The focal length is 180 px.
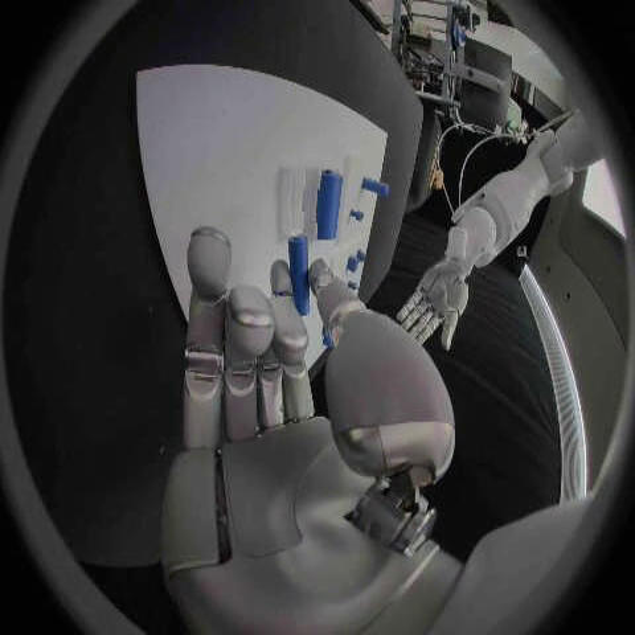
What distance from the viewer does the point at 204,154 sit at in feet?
0.292

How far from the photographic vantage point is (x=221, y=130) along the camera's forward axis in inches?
3.51

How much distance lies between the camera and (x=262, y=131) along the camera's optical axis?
112 millimetres

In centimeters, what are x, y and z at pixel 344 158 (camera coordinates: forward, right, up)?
(20.4, 4.4, 17.2)

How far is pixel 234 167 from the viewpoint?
0.364 feet

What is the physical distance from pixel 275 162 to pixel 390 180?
373mm

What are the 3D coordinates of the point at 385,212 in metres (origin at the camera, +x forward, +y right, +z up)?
(0.436, 0.203, 0.230)

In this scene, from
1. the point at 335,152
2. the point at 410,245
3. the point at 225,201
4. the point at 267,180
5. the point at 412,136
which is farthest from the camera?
the point at 410,245

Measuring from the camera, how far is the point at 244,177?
12.1 cm

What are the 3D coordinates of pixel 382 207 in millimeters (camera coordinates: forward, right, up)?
(404, 182, 225)

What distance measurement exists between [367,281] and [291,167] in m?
0.438

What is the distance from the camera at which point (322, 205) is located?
6.97 inches

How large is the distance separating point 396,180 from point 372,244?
0.561ft

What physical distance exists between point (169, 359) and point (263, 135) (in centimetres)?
17.3

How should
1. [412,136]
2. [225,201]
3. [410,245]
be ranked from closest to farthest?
[225,201] → [412,136] → [410,245]

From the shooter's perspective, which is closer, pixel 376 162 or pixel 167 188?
pixel 167 188

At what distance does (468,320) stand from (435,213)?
2.024 metres

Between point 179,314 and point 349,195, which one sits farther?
point 349,195

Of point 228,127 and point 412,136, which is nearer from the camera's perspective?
point 228,127

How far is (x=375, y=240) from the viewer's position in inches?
17.89

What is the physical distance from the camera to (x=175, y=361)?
0.430 feet

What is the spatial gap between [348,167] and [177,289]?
0.796 ft

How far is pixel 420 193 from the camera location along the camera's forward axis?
112.2cm
